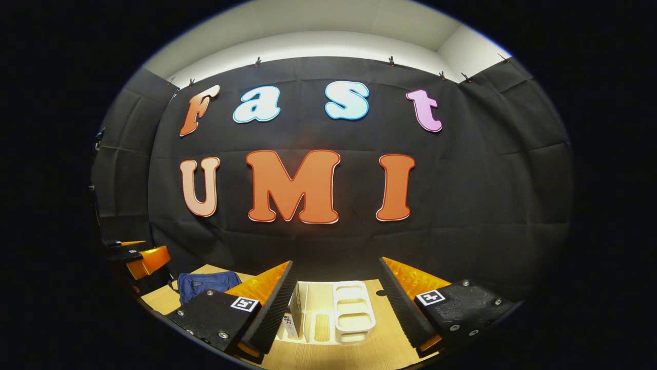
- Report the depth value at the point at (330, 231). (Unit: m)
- 0.628 meters
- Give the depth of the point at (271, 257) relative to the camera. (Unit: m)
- 0.638 meters
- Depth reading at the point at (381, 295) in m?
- 0.555 meters
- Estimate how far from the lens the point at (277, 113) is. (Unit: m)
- 0.560 meters
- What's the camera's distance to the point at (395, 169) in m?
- 0.612 meters
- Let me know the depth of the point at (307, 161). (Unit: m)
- 0.582 meters
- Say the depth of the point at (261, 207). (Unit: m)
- 0.589 meters
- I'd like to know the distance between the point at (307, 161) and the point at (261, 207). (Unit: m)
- 0.267 meters
